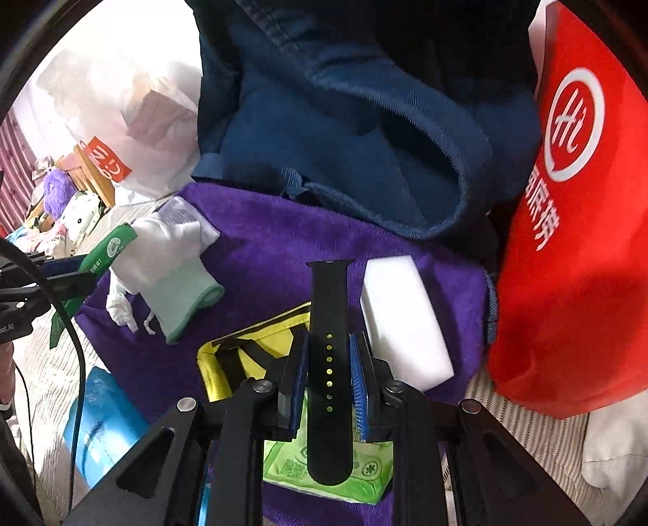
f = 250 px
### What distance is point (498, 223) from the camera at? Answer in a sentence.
The estimated depth of point (498, 223) from the camera is 7 inches.

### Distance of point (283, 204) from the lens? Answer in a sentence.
Measured from the camera, point (283, 204) is 8 inches away.

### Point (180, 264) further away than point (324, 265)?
yep

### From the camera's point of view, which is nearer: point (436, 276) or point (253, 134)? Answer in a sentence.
Comparing point (436, 276) and point (253, 134), the smaller distance from the camera belongs to point (436, 276).

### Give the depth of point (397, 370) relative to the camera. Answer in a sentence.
Measured from the camera, point (397, 370) is 4 inches away.

